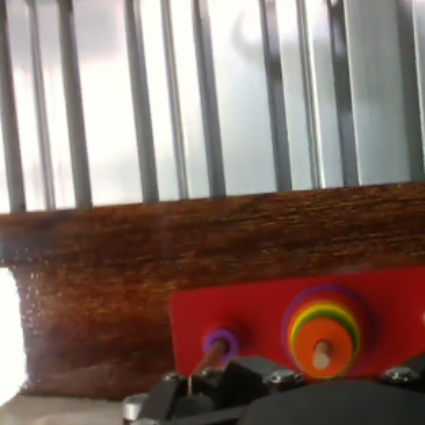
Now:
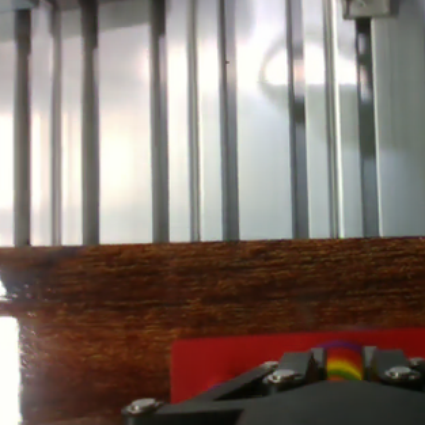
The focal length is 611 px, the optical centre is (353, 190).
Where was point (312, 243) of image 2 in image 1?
[296, 195]
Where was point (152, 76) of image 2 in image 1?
[129, 40]
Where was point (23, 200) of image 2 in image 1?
[15, 164]
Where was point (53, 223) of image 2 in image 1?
[46, 184]
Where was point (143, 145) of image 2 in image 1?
[126, 109]
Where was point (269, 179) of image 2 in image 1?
[251, 135]
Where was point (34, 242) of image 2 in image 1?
[29, 204]
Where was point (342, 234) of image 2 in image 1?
[324, 184]
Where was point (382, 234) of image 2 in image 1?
[361, 181]
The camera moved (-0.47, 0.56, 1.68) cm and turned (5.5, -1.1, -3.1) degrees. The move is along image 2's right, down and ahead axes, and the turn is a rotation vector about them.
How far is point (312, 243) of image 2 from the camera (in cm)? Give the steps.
In image 1: (296, 195)
Lens distortion: small
Corrected for the turn = (296, 195) rotated by (-5.5, 1.1, 3.1) degrees = (306, 251)
Parallax in y = 251 - 243 = 8 px, too small to triangulate
Estimated depth ≈ 33.7 cm
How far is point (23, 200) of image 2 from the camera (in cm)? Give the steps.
In image 1: (15, 164)
Lens distortion: small
Corrected for the turn = (15, 164) rotated by (-5.5, 1.1, 3.1) degrees = (31, 205)
Parallax in x = 31 - 23 = 8 px, too small to triangulate
Estimated depth ≈ 34.6 cm
